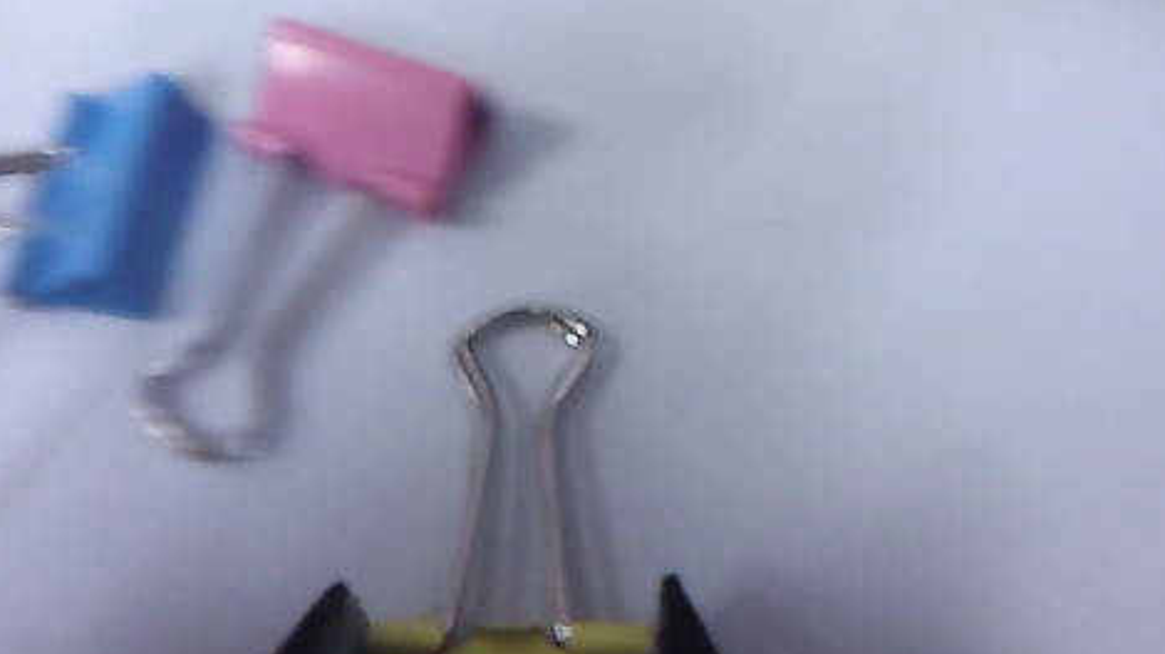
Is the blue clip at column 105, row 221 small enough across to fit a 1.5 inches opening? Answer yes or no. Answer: yes
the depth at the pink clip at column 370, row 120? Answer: approx. 5.0 inches
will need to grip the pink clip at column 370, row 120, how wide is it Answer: approx. 0.6 inches
